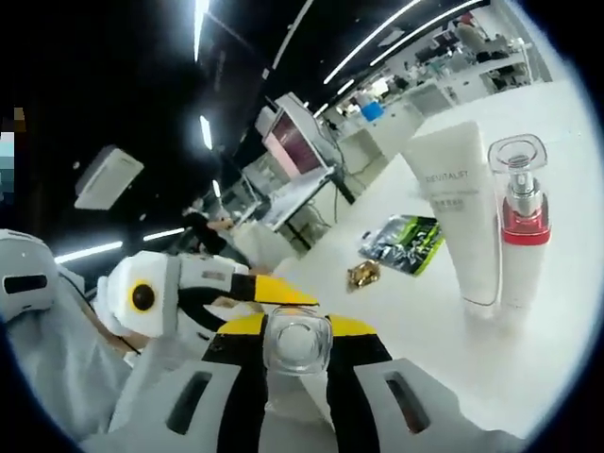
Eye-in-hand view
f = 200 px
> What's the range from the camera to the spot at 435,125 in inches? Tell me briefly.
25.2 inches from the camera.
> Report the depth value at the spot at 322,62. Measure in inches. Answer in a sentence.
I'd say 140.5 inches.
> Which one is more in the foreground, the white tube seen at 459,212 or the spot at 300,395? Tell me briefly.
Looks like the white tube seen at 459,212.
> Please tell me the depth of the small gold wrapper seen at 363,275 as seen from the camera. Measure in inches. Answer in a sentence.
I'd say 12.9 inches.
